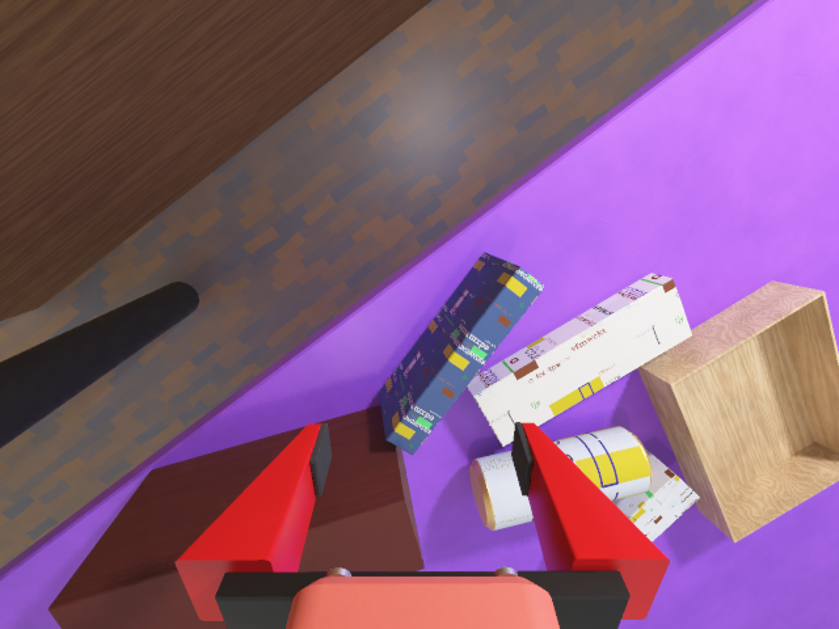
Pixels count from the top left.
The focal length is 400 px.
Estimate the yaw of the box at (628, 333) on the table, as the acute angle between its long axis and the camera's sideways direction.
Roughly 29 degrees
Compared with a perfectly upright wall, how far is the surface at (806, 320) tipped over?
Roughly 0 degrees
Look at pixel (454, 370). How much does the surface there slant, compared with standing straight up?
Roughly 90 degrees
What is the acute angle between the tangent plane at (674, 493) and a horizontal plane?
Roughly 0 degrees
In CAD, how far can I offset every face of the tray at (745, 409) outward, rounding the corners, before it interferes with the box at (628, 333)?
Roughly 1.4 cm
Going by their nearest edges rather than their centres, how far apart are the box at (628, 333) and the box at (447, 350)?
Roughly 3.2 cm
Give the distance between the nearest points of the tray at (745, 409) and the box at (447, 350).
Roughly 14.8 cm
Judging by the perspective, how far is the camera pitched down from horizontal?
Roughly 72 degrees
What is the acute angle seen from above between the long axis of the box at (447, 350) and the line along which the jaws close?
Roughly 53 degrees
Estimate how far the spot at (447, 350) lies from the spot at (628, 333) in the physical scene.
Roughly 15.1 cm
